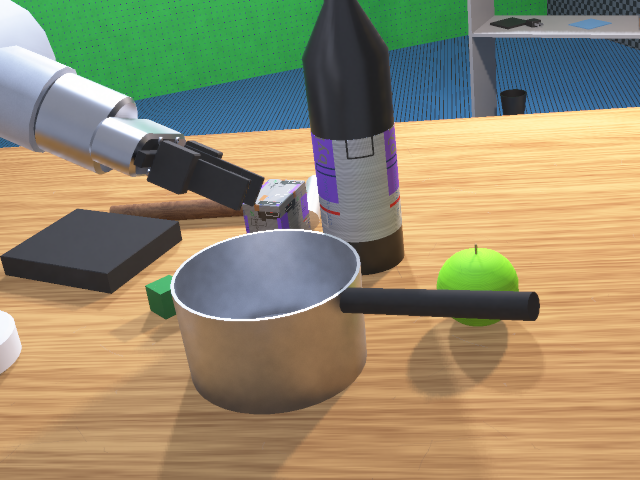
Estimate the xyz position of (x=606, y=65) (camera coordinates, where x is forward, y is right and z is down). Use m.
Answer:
(4.080, 1.277, -0.778)

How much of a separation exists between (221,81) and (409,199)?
11.432 feet

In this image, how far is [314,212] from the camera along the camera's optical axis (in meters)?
1.094

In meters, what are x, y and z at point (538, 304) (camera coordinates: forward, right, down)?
(0.680, 0.162, 0.048)

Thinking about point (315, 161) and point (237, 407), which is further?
point (315, 161)

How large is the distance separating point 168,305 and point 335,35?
0.322m

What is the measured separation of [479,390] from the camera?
78.0cm

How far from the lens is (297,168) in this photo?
1293 millimetres

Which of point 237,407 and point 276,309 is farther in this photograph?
point 276,309

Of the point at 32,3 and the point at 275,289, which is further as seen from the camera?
the point at 32,3

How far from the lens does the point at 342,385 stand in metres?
0.799

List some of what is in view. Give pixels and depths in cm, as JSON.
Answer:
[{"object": "block", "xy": [161, 297], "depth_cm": 93.7}]

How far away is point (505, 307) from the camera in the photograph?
2.216 ft

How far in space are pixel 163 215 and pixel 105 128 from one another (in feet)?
1.921

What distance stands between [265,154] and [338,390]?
625 millimetres

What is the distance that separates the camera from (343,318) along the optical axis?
77.6 centimetres

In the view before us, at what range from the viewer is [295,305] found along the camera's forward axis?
0.921m

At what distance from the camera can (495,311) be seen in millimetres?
681
